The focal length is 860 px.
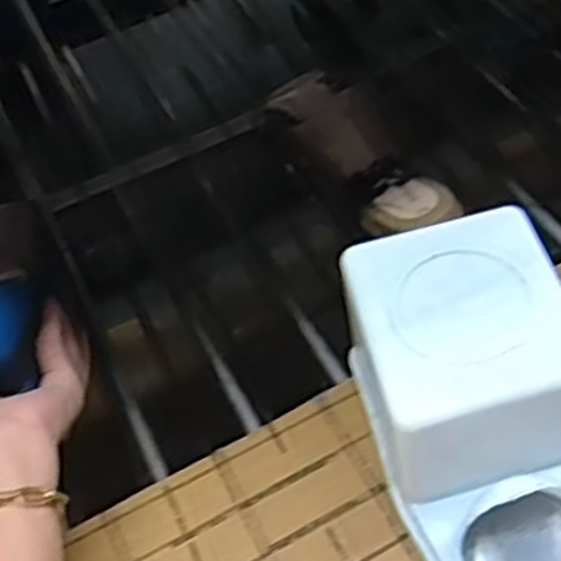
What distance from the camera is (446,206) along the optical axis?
0.56 metres

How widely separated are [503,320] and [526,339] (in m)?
0.01

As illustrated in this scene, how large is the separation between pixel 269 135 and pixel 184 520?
318 millimetres

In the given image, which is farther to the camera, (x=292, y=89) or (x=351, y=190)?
(x=292, y=89)

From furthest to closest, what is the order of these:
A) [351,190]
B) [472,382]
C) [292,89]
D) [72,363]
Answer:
1. [292,89]
2. [351,190]
3. [72,363]
4. [472,382]

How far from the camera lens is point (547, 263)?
15.56 inches

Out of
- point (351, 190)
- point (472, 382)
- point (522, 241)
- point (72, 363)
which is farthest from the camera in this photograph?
point (351, 190)

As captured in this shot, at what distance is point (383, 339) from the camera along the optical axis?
0.38 metres

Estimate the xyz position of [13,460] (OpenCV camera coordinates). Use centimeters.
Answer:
(-12.1, 8.3, 40.8)

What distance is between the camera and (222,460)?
477 millimetres

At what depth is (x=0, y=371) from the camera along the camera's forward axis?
471mm

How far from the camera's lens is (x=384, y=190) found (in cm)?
59.4

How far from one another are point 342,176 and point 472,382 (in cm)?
27.3

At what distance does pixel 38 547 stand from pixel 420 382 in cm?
18.2

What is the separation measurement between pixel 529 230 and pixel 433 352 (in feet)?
0.28

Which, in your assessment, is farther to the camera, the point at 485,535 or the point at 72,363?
the point at 72,363

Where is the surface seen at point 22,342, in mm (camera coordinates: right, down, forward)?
(-140, 34, 487)

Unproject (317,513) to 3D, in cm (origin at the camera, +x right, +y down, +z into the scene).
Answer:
(2.0, 12.2, 44.6)

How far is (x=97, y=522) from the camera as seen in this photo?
469 mm

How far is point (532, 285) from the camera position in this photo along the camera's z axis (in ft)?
1.27

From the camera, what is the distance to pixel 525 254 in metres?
0.40

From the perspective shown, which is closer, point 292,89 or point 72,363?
point 72,363

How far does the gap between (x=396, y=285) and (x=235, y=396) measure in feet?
0.64
